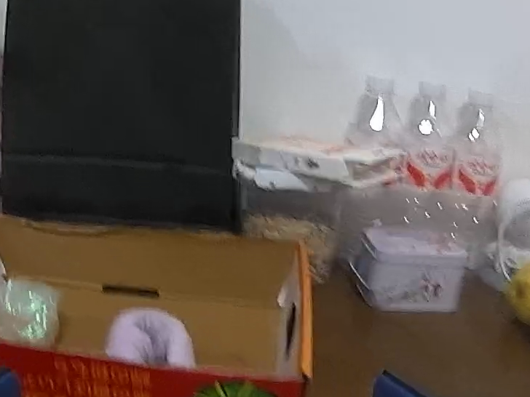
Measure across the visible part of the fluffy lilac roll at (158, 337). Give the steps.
True span ~ 5.6 cm
Endpoints: (107, 334), (190, 339)
Span in the image = sqrt((190 - 107)**2 + (339 - 334)**2) = 83 px
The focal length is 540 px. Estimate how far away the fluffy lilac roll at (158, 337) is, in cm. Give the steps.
Distance from the camera = focal length * true span / span in the image = 540 * 5.6 / 83 = 36.4 cm
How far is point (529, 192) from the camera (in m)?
0.533
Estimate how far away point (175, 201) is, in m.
0.541
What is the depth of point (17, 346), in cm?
30.5
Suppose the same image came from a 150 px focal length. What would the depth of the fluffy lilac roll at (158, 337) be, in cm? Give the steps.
Distance from the camera = focal length * true span / span in the image = 150 * 5.6 / 83 = 10.1 cm
